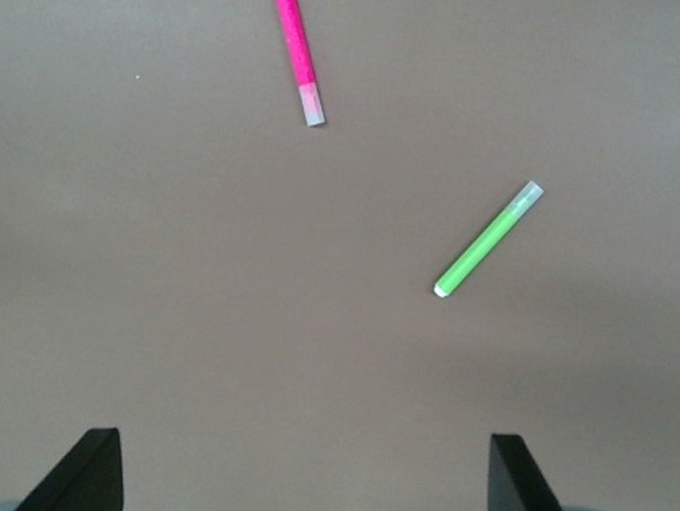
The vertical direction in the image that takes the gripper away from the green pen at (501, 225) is down.
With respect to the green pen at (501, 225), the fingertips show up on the left side of the frame.
